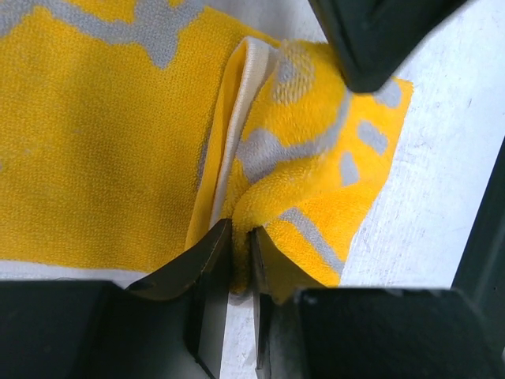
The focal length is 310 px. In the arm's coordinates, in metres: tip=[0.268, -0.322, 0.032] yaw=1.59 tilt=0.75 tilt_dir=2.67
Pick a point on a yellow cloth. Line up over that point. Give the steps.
Yellow cloth: at (121, 94)
Where the gripper would land: (240, 228)
Error right in the picture ≈ -0.048 m
Error up in the picture ≈ 0.061 m
Picture right, in the arm's axes = (cos(yaw), sin(yaw)) = (cos(1.59), sin(1.59)) = (-0.019, 1.000)
Picture up, in the arm's axes = (-sin(yaw), cos(yaw)) = (-1.000, -0.019)
Move = error right × picture right + error up × picture up = -0.048 × (-0.019, 1.000) + 0.061 × (-1.000, -0.019) = (-0.060, -0.049) m
New position = tip + move = (0.268, -0.322) + (-0.060, -0.049) = (0.208, -0.371) m
Distance to move = √((-0.060)² + (-0.049)²) = 0.077 m
Lined up before the move (within 0.02 m)? 0.077 ≥ 0.02, so no
